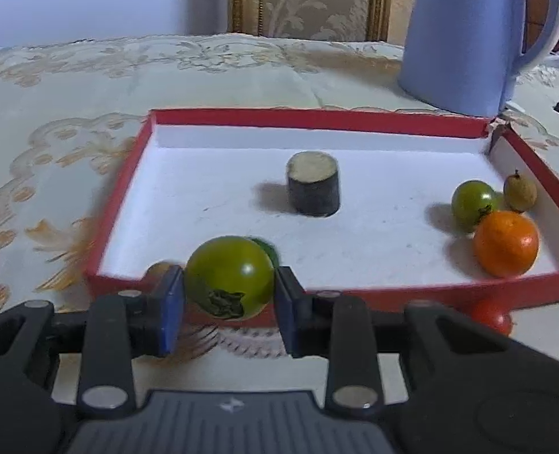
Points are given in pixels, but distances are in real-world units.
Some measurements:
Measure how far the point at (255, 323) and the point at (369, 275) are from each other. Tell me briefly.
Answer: Around 7.6 cm, point to point.
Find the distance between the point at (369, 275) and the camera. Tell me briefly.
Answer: The depth is 24.4 cm.
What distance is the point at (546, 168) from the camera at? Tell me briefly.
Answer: Its depth is about 29.6 cm.
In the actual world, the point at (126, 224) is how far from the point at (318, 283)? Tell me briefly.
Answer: Best guess: 12.0 cm.
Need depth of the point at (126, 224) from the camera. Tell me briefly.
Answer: The depth is 24.9 cm.
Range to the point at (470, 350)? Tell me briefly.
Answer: Somewhere near 8.5 cm.
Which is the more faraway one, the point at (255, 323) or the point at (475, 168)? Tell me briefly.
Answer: The point at (475, 168) sits farther back.
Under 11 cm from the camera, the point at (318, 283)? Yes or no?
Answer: no
